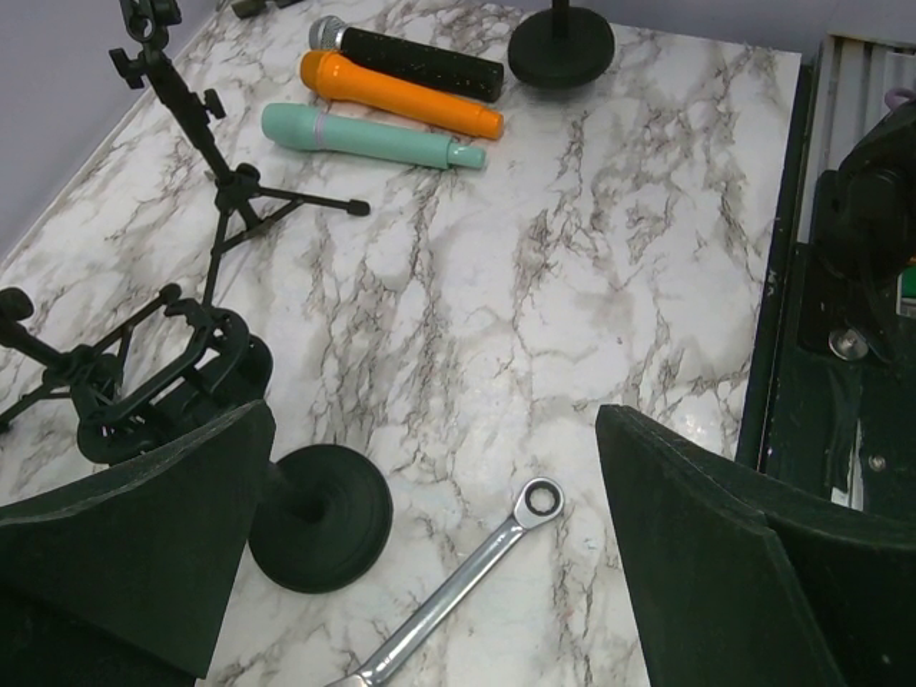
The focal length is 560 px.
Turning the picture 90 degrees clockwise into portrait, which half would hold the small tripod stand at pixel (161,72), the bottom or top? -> top
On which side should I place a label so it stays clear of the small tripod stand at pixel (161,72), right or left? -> right
